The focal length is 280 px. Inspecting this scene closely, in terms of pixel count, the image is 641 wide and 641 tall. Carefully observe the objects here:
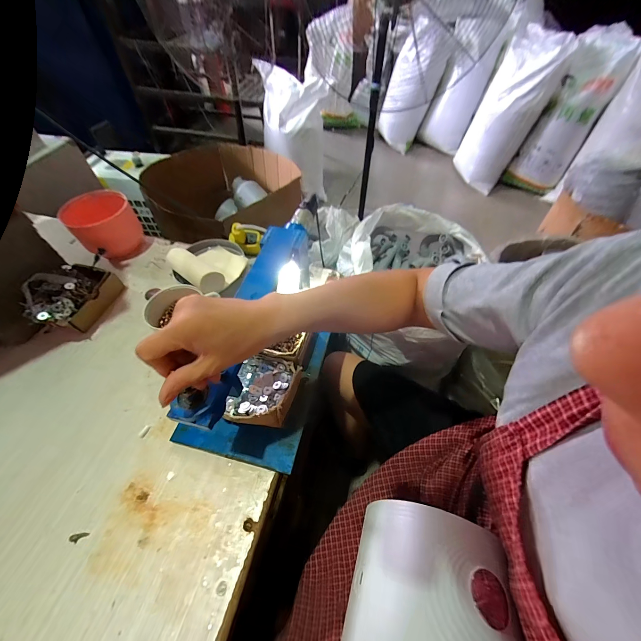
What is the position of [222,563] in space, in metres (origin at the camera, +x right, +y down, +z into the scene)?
(-0.127, 0.316, 0.369)

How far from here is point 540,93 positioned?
6.538 feet

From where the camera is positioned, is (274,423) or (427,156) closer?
(274,423)

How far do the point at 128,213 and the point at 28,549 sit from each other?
25.86 inches

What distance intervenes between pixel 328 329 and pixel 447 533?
9.44 inches

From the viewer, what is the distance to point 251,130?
2.23m

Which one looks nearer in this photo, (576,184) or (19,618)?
(19,618)

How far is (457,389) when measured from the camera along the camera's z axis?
871 mm

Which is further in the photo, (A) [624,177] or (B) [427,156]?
(B) [427,156]

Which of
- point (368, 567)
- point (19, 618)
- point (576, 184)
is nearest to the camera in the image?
point (368, 567)

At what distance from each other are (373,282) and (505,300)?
0.474ft

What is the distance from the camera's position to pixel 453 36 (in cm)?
128.3

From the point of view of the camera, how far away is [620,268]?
200mm

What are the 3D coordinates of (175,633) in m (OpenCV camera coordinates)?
(-0.169, 0.365, 0.332)

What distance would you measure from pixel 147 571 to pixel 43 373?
41.4cm

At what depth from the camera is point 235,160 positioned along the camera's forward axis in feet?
4.44

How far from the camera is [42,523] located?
15.93 inches

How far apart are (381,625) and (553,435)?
21.8cm

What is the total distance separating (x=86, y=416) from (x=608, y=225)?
5.237 feet

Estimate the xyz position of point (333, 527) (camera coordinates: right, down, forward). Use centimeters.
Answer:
(2.4, 38.7, 53.2)

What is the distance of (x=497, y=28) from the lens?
1.52 meters

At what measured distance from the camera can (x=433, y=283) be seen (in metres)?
0.34

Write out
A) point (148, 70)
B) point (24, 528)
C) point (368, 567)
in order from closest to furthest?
point (368, 567) → point (24, 528) → point (148, 70)
